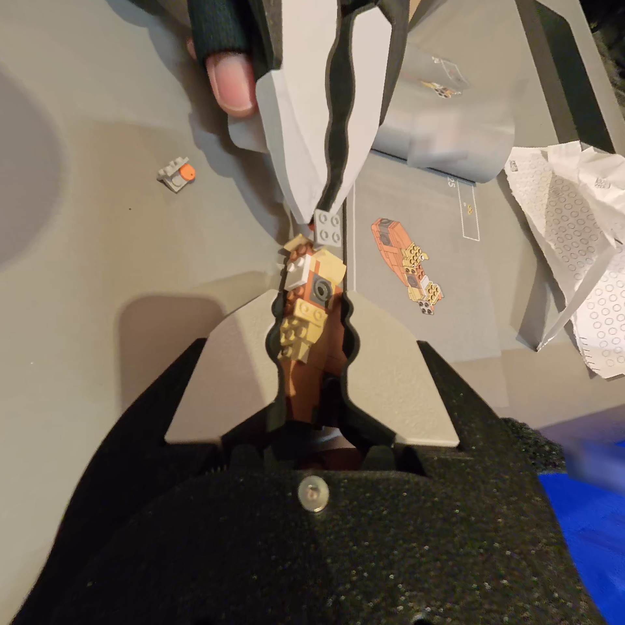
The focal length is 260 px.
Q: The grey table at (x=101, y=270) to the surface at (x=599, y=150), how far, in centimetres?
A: 55.4 centimetres
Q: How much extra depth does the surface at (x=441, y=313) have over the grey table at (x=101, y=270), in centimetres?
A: 6.0 centimetres
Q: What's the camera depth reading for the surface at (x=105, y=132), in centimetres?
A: 14.2 centimetres
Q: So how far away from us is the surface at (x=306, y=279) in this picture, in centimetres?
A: 13.1 centimetres
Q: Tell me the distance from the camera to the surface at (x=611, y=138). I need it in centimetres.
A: 36.3 centimetres
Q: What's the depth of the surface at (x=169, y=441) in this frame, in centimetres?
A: 6.2 centimetres
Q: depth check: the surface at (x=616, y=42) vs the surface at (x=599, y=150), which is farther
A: the surface at (x=616, y=42)
